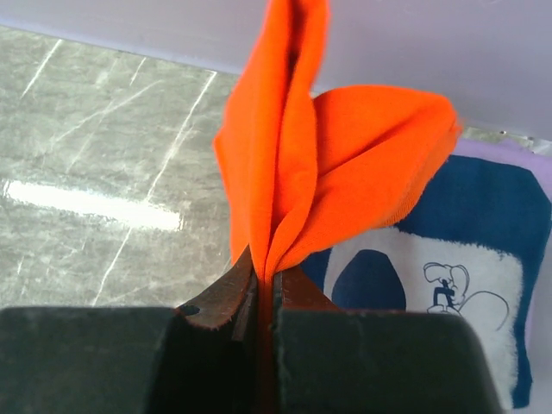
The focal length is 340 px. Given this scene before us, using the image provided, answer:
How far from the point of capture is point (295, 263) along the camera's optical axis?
0.365 feet

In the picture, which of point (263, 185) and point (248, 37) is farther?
point (248, 37)

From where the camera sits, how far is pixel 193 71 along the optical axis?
326 mm

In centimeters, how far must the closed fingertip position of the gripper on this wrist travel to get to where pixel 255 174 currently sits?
4.7

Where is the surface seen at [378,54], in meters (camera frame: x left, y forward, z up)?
(-0.072, 0.253, 0.113)

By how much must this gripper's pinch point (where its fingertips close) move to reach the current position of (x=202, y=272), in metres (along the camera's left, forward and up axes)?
(0.069, 0.164, -0.044)

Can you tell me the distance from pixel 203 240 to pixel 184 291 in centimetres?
5.1

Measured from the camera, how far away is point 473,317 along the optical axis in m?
0.282

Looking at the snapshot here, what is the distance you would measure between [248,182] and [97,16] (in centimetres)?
26.3

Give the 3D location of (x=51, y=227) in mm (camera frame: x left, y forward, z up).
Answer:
(212, 308, -20)

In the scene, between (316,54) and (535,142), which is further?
(535,142)

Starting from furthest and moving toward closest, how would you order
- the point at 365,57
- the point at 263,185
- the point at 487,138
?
the point at 487,138
the point at 365,57
the point at 263,185

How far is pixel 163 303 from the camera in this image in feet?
1.014

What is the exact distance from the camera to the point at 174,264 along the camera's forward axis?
1.025 ft

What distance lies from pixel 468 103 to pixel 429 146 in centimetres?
20.8

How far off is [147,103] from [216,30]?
10.4 centimetres

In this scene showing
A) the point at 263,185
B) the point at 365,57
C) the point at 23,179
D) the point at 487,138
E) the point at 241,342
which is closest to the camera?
the point at 241,342

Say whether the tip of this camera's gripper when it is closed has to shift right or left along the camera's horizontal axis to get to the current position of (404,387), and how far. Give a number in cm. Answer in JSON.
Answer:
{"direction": "right", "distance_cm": 1.6}

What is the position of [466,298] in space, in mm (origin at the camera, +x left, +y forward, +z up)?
(-154, 283, -79)

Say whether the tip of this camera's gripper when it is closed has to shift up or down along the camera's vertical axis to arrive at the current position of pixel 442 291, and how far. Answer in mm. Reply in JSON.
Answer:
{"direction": "down", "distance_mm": 53}

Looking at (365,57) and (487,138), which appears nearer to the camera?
(365,57)

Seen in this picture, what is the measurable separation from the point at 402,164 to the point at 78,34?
1.100 ft

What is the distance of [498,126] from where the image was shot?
331 millimetres

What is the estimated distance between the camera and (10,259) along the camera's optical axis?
0.303 metres

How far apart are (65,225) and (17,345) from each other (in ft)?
1.073

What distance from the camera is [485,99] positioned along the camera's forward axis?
28.6 centimetres

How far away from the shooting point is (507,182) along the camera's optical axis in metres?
0.292
